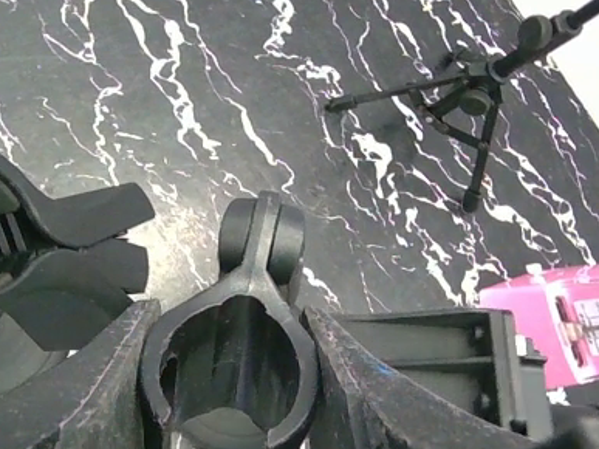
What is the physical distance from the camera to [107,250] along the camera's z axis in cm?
18.4

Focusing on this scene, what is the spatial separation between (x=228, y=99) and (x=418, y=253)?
0.668ft

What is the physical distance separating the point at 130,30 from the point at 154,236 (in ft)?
0.532

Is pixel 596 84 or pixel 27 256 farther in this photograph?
pixel 596 84

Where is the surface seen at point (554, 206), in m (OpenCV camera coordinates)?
(0.245, -0.017, 0.611)

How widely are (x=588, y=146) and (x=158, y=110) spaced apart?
0.450 m

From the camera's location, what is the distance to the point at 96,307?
17.6 centimetres

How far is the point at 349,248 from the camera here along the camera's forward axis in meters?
0.495

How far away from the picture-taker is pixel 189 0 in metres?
0.487

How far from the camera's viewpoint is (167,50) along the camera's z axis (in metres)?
0.467

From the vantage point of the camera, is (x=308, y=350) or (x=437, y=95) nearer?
(x=308, y=350)

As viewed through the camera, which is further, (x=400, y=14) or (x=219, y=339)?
(x=400, y=14)

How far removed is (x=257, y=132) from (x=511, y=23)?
0.327 meters

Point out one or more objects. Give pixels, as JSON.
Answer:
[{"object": "empty black clip", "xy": [231, 403]}]

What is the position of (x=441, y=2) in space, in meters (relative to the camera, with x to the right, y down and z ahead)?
(0.138, -0.217, 0.614)

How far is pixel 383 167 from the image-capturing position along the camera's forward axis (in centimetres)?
53.1

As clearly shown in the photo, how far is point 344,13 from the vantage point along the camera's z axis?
555 mm

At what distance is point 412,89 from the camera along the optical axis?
49.3 cm
